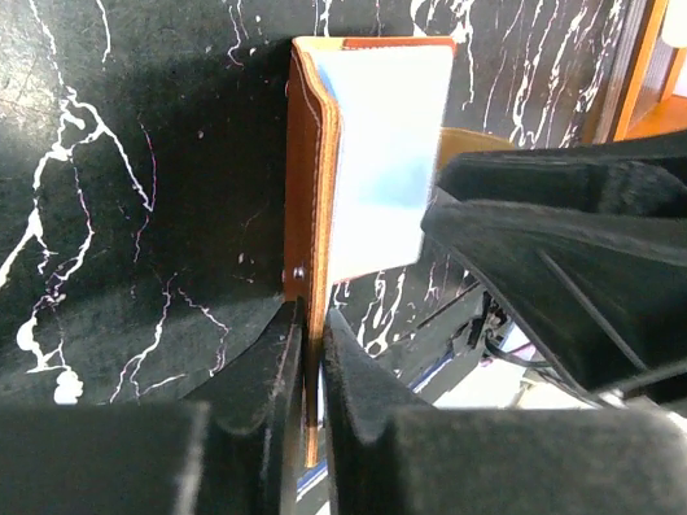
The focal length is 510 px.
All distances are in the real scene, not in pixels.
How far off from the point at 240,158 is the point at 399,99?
0.215ft

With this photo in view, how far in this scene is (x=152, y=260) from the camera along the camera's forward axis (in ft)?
0.506

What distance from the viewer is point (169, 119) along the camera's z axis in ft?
0.453

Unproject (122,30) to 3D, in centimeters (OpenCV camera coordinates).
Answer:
(-5.3, -5.4, 11.7)

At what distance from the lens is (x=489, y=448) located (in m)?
0.033

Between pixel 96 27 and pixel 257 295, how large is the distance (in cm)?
11.6

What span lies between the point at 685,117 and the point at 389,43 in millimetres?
560

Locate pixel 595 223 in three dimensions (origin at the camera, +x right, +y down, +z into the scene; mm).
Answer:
(73, -10, 149)

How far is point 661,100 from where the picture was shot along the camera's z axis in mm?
617

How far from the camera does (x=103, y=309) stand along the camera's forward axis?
0.484 ft

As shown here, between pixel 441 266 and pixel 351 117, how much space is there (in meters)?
0.186

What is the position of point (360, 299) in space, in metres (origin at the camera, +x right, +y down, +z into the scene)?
(0.009, 0.022, 0.275)

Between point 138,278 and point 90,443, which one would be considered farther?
point 138,278

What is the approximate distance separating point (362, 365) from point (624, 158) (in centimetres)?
12.1

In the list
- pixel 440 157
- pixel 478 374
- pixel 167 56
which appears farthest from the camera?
pixel 478 374

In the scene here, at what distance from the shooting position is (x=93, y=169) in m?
0.127

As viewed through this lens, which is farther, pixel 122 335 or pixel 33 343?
pixel 122 335

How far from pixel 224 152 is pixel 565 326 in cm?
12.8

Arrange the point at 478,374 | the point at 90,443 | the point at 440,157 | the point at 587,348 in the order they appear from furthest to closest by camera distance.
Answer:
1. the point at 478,374
2. the point at 440,157
3. the point at 587,348
4. the point at 90,443

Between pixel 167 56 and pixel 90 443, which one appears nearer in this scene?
pixel 90 443

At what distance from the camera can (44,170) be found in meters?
0.117

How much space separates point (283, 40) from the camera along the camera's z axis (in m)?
0.157

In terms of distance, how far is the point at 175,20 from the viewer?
12.7 cm
